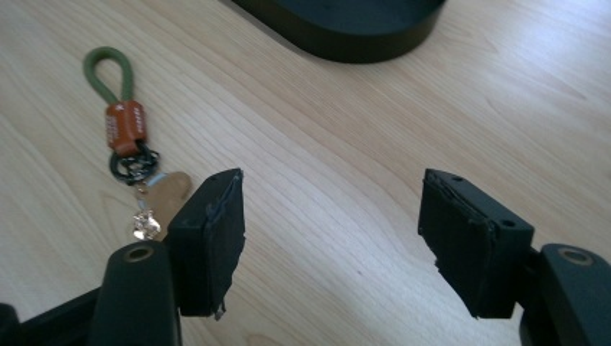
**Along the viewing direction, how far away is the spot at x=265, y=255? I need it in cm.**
about 18.7 cm

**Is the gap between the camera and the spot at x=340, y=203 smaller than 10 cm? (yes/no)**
no

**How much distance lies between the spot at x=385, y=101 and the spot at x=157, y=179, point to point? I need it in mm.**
about 169 mm

